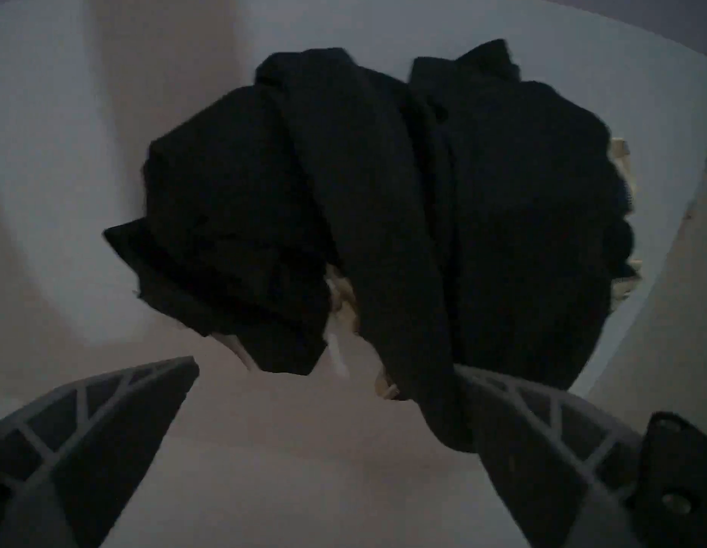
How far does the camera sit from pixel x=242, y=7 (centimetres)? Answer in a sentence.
Pixel x=242, y=7 has a depth from the camera of 21.9 centimetres.
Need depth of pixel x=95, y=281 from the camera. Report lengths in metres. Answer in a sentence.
From the lens, pixel x=95, y=281 is about 0.345 metres away.
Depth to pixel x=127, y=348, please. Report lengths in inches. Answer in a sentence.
Pixel x=127, y=348 has a depth from the camera of 15.6 inches.
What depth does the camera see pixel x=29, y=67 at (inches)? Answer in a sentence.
From the lens, pixel x=29, y=67 is about 9.1 inches away.
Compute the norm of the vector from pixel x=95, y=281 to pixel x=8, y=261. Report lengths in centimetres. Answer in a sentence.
Taking depth into account, pixel x=95, y=281 and pixel x=8, y=261 are 11.7 centimetres apart.
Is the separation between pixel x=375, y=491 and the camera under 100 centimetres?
yes
